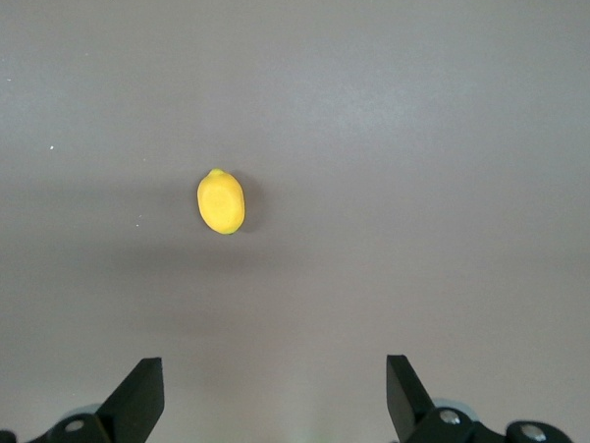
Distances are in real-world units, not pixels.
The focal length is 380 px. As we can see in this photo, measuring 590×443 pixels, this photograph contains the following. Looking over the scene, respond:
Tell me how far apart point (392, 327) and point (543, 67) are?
43.4 centimetres

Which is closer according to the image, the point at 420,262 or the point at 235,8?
the point at 235,8

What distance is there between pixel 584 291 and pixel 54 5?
87.4 centimetres

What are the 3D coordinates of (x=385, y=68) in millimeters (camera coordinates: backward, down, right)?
(-519, -210, 124)

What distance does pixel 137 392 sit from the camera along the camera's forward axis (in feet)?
0.411

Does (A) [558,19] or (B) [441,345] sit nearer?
(A) [558,19]

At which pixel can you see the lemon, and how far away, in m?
[221,202], 0.506 m

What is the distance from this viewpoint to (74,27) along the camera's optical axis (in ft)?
1.670

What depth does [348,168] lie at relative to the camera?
21.56 inches

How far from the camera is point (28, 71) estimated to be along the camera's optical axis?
0.520m

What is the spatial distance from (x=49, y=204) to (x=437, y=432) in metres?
0.614

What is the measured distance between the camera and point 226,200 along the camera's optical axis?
50.6cm

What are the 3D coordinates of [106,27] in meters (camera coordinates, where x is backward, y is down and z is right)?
(-0.509, -0.260, -0.252)

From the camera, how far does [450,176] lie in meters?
0.550

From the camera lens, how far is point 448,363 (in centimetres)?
61.2

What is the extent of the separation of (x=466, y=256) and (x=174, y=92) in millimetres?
491

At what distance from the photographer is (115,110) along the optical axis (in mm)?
531

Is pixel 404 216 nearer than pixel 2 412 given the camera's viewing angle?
Yes
